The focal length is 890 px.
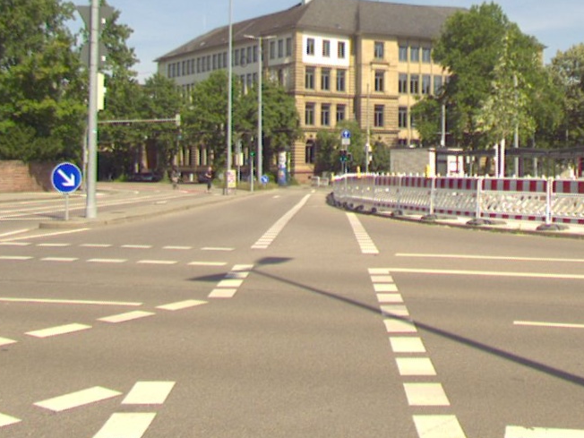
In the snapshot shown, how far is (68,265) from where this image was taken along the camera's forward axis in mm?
12097

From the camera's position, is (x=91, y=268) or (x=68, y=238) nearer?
(x=91, y=268)

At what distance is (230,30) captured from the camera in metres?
46.1

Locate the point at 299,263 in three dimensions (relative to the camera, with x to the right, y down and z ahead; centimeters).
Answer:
(12, 57, 1216)

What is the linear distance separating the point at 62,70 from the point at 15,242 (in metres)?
60.6

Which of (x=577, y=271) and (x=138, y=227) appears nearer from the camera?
(x=577, y=271)

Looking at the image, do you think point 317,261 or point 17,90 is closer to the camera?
point 317,261

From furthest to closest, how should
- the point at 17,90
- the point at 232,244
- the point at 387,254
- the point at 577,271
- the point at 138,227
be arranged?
the point at 17,90
the point at 138,227
the point at 232,244
the point at 387,254
the point at 577,271

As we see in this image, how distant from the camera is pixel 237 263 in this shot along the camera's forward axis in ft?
40.1

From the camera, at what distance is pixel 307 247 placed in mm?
14513

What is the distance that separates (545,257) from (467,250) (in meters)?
1.48

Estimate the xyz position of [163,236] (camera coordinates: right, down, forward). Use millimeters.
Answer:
(-2331, 291, 16705)

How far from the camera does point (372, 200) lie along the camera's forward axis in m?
27.0

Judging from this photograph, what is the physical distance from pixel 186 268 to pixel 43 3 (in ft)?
210

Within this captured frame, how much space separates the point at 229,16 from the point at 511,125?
21380mm

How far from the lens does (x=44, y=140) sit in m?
69.5

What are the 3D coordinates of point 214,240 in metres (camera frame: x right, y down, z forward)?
(-1.36, 0.35, 16.21)

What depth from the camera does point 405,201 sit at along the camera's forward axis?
78.7ft

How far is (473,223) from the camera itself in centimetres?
2229

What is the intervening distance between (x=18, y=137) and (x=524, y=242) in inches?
2203

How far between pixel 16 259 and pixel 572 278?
7.50m

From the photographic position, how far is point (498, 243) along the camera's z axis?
16116 millimetres

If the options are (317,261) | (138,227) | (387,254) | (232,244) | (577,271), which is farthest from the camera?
(138,227)
